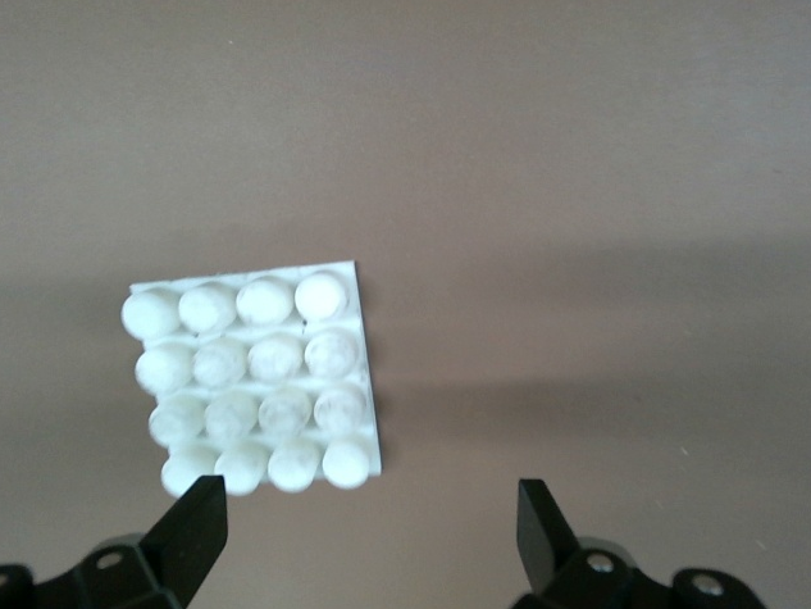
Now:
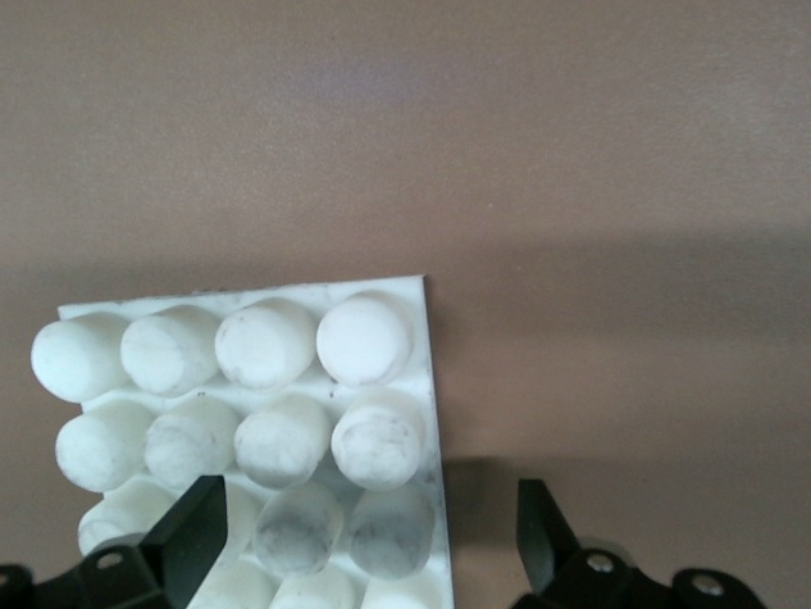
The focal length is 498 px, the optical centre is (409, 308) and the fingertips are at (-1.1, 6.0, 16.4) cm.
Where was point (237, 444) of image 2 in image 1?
[250, 359]
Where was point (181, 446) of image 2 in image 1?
[216, 362]
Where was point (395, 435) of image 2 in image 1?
[340, 349]
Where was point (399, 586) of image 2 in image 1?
[345, 437]
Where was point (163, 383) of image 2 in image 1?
[206, 325]
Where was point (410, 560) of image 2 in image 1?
[351, 419]
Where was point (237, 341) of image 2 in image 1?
[249, 300]
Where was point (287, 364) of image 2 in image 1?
[279, 311]
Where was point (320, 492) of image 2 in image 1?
[298, 389]
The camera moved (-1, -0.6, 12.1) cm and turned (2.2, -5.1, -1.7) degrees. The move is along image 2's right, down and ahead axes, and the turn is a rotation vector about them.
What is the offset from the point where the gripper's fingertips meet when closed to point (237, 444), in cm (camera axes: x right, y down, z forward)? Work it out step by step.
Same point in image 1: (250, 359)
Lens distortion: small
Without the rotation = (250, 359) rotated by (-2.2, 5.1, 1.7) degrees = (295, 373)
Disparity in y = 373 - 444 = -71 px
Pixels from centre = 373 - 308 = 65 px
Depth = (focal length * move down - pixels from centre * move ahead) / disparity = (498 * (-0.6) - 65 * 12.1) / (-71) = (-298.8 - 786.5) / (-71) = -1085.3 / (-71) = 15.3 cm
Right of the camera = (x - centre x) * depth / focal length = (237 - 409) * 15.3 / 498 = -5.3 cm
Down from the camera = (y - centre y) * depth / focal length = (444 - 308) * 15.3 / 498 = 4.2 cm
Offset = (right, down, depth) - fingertips = (-5.3, 4.2, 15.3) - (-1.1, 6.0, 16.4) = (-4.2, -1.8, -1.1) cm
If I closed now, would that point be between the fingertips? no
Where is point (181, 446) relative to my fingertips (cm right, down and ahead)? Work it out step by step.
Same point in image 1: (216, 362)
Lens distortion: small
Without the rotation = (216, 362) rotated by (-2.2, 5.1, 1.7) degrees = (263, 375)
Disparity in x = 263 - 181 = 82 px
Pixels from centre = 263 - 409 = -146 px
Depth = (focal length * move right - pixels from centre * move ahead) / disparity = (498 * (-1) - (-146) * 12.1) / 82 = (-498 - (-1766.6)) / 82 = 1268.6 / 82 = 15.5 cm
Right of the camera = (x - centre x) * depth / focal length = (181 - 409) * 15.5 / 498 = -7.1 cm
Down from the camera = (y - centre y) * depth / focal length = (446 - 308) * 15.5 / 498 = 4.3 cm
Offset = (right, down, depth) - fingertips = (-7.1, 4.3, 15.5) - (-1.1, 6.0, 16.4) = (-6.0, -1.7, -0.9) cm
If I closed now, would that point be between the fingertips? no
